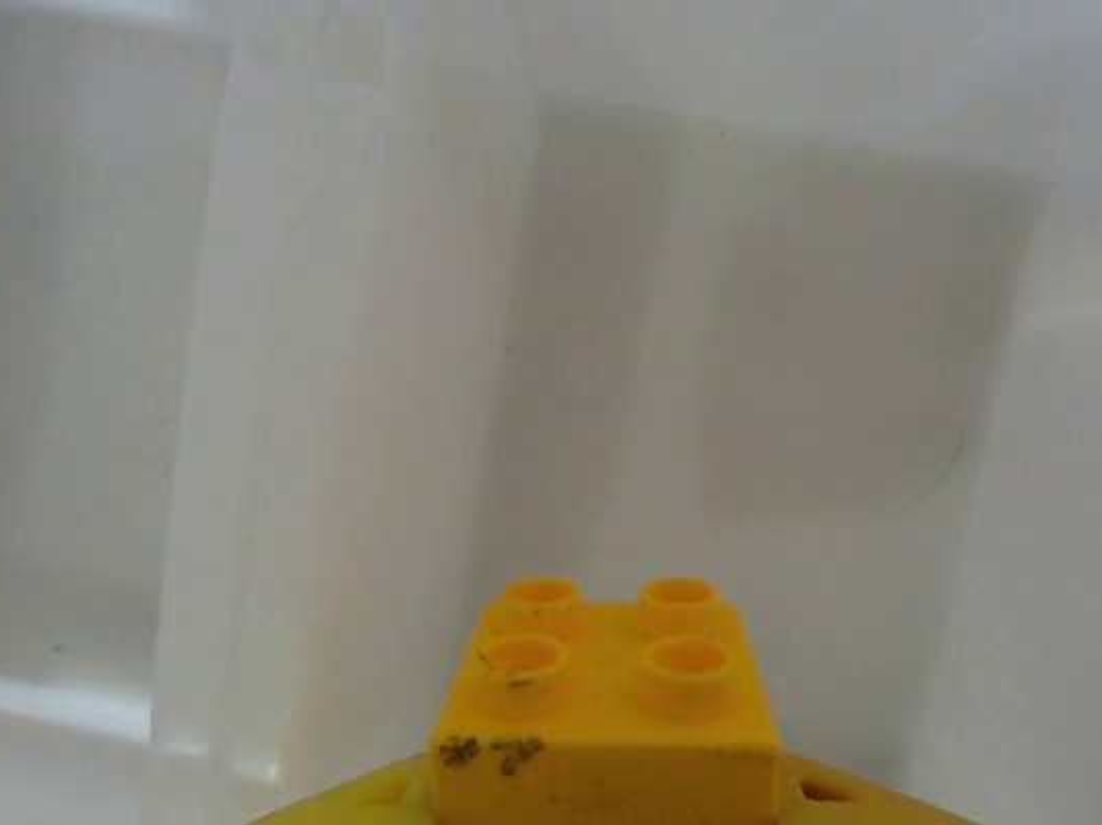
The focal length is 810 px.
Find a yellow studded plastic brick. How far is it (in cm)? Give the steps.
Position in the image: (607, 757)
Edge pixels: (436, 783), (779, 783)
Span in pixels = 779 - 436 = 343 px
Real span ≈ 2.9 cm
Distance from the camera = focal length × real span / span in pixels = 810 × 2.9 / 343 = 6.8 cm
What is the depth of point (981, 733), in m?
0.17
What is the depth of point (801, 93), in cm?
15.6
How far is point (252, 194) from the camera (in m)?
0.09
